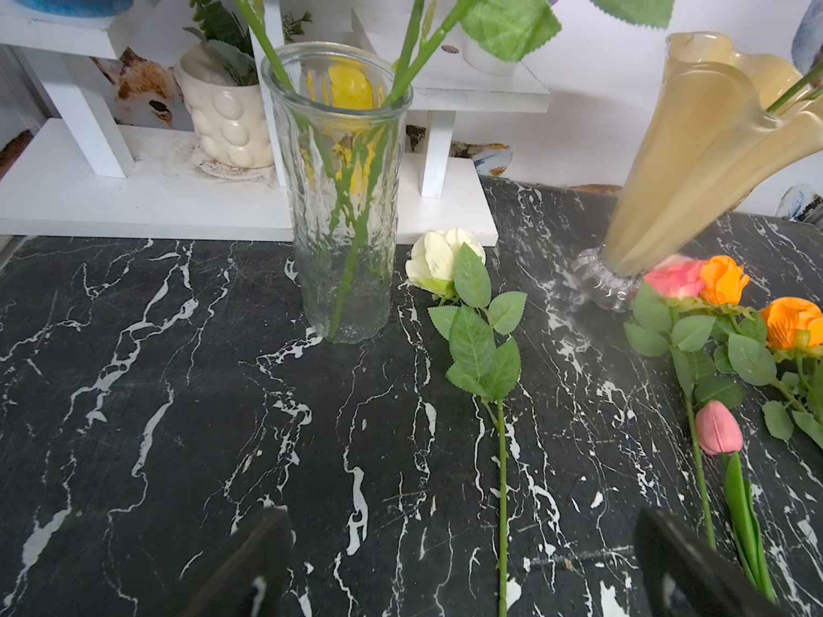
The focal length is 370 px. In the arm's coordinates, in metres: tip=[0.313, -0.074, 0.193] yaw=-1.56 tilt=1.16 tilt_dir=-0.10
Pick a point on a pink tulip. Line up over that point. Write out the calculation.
Pink tulip: pixel (719, 432)
Where the gripper would land: (399, 589)
Error right in the image ≈ 0.269 m
Error up in the image ≈ 0.108 m
Image right, in the arm's axes = (cos(yaw), sin(yaw)) = (cos(-1.56), sin(-1.56)) = (0.011, -1.000)
Image up, in the arm's axes = (-sin(yaw), cos(yaw)) = (1.000, 0.011)
Move = error right × image right + error up × image up = 0.269 × (0.011, -1.000) + 0.108 × (1.000, 0.011) = (0.111, -0.268) m
New position = tip + move = (0.313, -0.074) + (0.111, -0.268) = (0.424, -0.342) m
Length of the move = √(0.111² + (-0.268)²) = 0.290 m
Already lined up (within 0.02 m)? 0.290 ≥ 0.02, so no
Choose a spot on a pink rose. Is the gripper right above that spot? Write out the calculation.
Pink rose: pixel (675, 278)
Where the gripper would land: (399, 589)
Error right in the image ≈ 0.279 m
Error up in the image ≈ 0.273 m
Image right, in the arm's axes = (cos(yaw), sin(yaw)) = (cos(-1.56), sin(-1.56)) = (0.011, -1.000)
Image up, in the arm's axes = (-sin(yaw), cos(yaw)) = (1.000, 0.011)
Move = error right × image right + error up × image up = 0.279 × (0.011, -1.000) + 0.273 × (1.000, 0.011) = (0.276, -0.276) m
New position = tip + move = (0.313, -0.074) + (0.276, -0.276) = (0.589, -0.350) m
Length of the move = √(0.276² + (-0.276)²) = 0.390 m
Lined up (within 0.02 m)? 0.390 ≥ 0.02, so no
